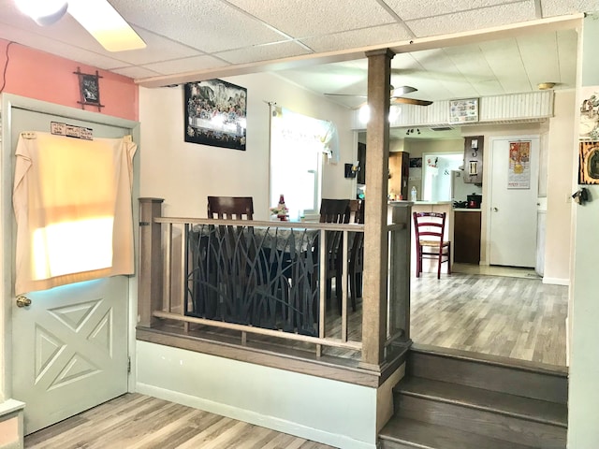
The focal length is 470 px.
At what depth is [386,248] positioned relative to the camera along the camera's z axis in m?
2.77

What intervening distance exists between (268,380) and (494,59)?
11.9 ft

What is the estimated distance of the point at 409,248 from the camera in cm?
317

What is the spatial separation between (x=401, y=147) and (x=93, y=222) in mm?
7648

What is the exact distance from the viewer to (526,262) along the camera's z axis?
23.2 ft

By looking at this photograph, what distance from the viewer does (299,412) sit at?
2895 mm

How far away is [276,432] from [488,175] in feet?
18.3

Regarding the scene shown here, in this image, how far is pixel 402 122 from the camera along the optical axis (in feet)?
22.5

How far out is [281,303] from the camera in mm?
3105

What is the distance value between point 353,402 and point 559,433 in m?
1.09

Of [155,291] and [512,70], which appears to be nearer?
[155,291]

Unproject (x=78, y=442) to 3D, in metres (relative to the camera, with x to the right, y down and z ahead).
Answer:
(-1.28, 1.26, 2.74)

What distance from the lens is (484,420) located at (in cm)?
269

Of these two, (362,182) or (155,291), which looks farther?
(362,182)

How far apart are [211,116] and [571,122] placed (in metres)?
4.29

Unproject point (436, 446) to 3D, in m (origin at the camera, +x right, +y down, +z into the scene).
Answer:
(0.74, 1.21, 2.57)

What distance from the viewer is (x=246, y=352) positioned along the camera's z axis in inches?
121

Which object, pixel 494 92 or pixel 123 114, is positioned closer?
pixel 123 114

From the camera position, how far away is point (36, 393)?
2.87 m

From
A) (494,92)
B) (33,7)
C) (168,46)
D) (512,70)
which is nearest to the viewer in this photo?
(33,7)

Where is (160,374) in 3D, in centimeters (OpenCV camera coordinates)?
(-101, 109, 343)

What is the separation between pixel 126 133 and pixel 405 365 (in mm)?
2515

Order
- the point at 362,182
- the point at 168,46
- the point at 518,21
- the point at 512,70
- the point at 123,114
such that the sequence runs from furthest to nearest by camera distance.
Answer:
the point at 362,182 > the point at 512,70 > the point at 123,114 > the point at 168,46 > the point at 518,21
